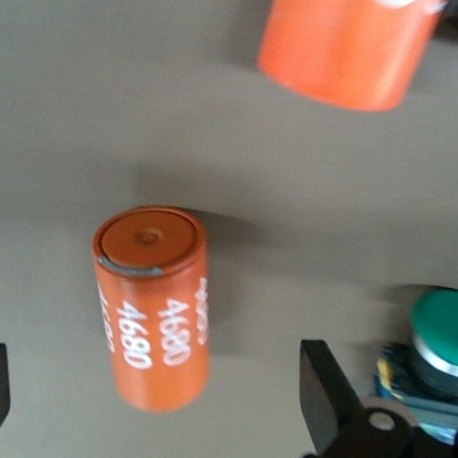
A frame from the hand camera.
From the camera, how far is the green button located at [453, 344]?
A. 286 millimeters B. 425 millimeters C. 193 millimeters D. 130 millimeters
C. 193 millimeters
What is the real-world size of the orange cylinder located at [152, 306] at its longest?
A. 52 millimeters B. 91 millimeters C. 159 millimeters
B. 91 millimeters
Width across the orange cylinder located at [152, 306], please.
A. 131 millimeters B. 43 millimeters C. 228 millimeters D. 75 millimeters
B. 43 millimeters
